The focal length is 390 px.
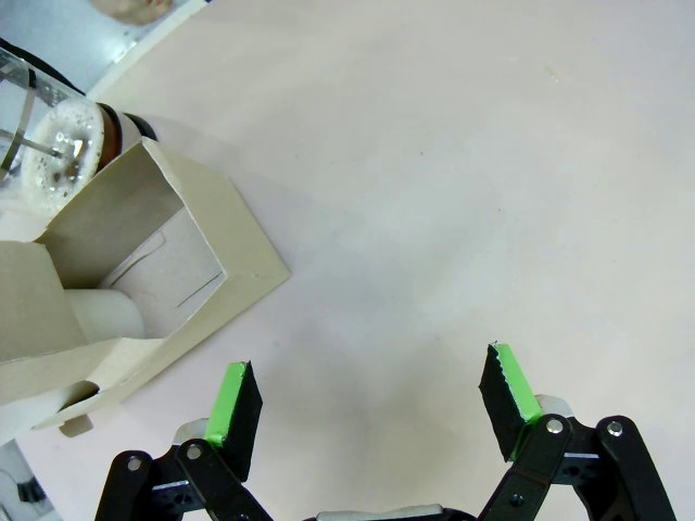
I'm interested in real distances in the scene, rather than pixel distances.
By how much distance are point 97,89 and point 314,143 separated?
0.740 feet

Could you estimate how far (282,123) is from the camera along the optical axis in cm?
25.3

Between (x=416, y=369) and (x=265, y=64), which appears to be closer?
(x=416, y=369)

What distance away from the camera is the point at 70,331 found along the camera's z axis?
154mm

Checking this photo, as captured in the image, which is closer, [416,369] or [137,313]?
[416,369]

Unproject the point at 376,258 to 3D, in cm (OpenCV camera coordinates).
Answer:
(1.8, -0.5, 24.0)

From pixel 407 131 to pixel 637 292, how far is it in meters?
0.189

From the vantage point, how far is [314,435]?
0.239 meters

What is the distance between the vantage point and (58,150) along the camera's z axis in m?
0.169

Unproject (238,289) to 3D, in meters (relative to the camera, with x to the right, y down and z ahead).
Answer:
(-0.053, 0.011, 0.188)

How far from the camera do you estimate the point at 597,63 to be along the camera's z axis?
22.2cm

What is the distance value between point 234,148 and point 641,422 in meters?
0.348

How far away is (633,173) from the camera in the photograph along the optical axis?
216 mm

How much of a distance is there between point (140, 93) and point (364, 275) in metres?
0.237

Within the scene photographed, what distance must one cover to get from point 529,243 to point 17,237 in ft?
1.452

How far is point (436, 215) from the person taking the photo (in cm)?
23.5

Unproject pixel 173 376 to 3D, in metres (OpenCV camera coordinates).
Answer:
(-0.125, 0.079, 0.256)

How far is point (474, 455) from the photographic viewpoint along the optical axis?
22.4cm

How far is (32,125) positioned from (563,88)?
328 millimetres

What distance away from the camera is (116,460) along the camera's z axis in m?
0.084

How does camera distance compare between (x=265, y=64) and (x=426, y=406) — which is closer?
(x=426, y=406)
